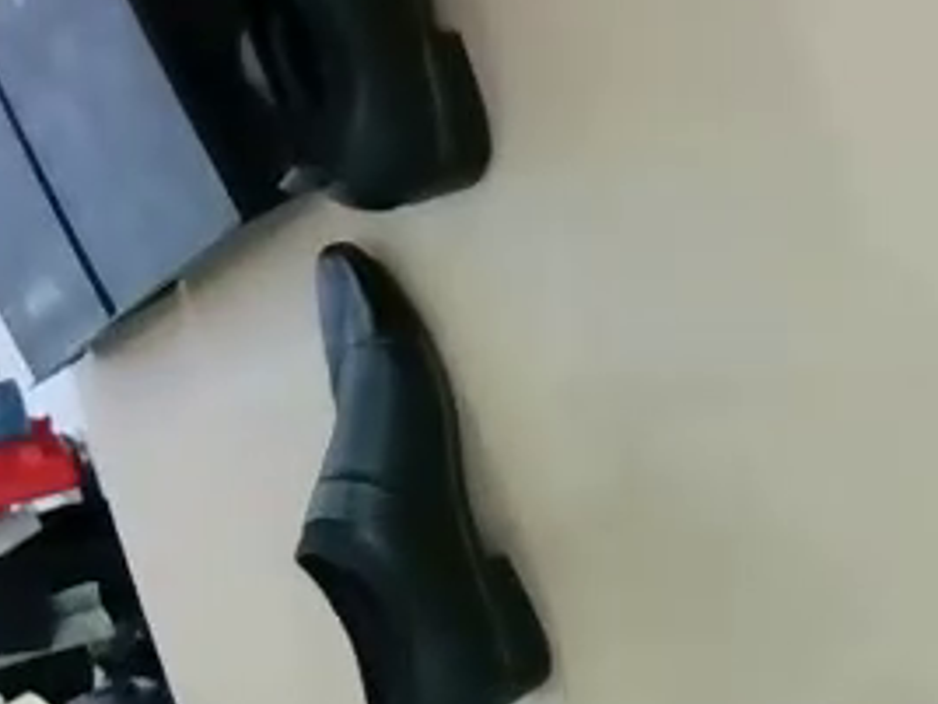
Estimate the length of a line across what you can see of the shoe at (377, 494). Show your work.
Actual size: about 8.8 cm
Opposite edges: (306, 522), (460, 463)
Apparent size = sqrt((460 - 306)^2 + (522 - 463)^2) = 165 px
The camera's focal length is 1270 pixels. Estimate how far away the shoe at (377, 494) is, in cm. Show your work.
Depth = focal length * actual size / apparent size = 1270 * 8.8 / 165 = 67.7 cm
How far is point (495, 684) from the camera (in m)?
0.657
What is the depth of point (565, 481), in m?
0.632
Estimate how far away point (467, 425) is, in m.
0.683
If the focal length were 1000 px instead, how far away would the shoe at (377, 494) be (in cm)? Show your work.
Depth = focal length * actual size / apparent size = 1000 * 8.8 / 165 = 53.3 cm
